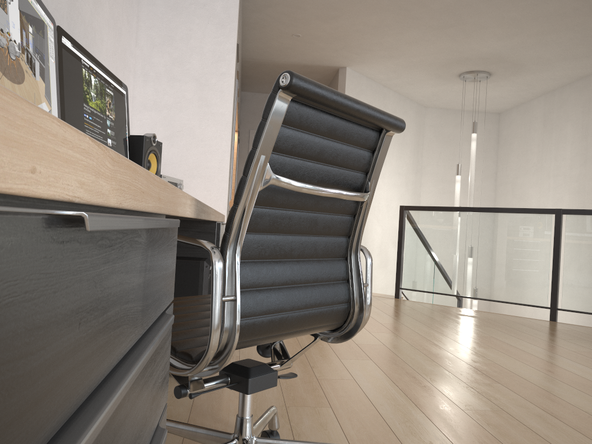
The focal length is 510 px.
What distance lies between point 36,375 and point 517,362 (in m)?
3.13

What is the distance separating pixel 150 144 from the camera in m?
2.37

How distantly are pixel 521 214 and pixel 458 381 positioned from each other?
2.77m

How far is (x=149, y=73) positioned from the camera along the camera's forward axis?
10.2 ft

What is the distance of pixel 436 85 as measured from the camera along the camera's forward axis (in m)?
6.83

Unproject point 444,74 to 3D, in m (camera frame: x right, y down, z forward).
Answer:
(1.84, -1.83, 6.34)

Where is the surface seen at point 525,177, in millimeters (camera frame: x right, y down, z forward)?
(3278, -639, 7313)

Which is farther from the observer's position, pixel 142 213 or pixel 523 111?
pixel 523 111

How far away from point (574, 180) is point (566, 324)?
2516 millimetres

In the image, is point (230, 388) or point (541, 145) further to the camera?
point (541, 145)

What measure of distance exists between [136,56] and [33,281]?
3.16 meters

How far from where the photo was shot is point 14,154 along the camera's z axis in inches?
8.3

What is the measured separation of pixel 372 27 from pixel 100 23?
329cm

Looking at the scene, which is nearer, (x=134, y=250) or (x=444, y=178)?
(x=134, y=250)

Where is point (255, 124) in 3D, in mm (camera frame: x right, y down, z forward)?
(-616, -1472, 7747)

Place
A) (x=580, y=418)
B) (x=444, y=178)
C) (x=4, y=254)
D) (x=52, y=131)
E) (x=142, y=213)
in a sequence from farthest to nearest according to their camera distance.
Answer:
(x=444, y=178)
(x=580, y=418)
(x=142, y=213)
(x=52, y=131)
(x=4, y=254)

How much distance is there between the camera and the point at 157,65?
3113 mm

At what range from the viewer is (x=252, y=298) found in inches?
42.1

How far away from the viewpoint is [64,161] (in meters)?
0.27

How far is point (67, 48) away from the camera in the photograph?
5.41 feet

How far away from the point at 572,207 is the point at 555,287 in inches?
84.2

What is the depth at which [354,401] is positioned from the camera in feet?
6.92

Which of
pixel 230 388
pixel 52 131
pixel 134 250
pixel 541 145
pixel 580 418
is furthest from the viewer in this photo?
pixel 541 145
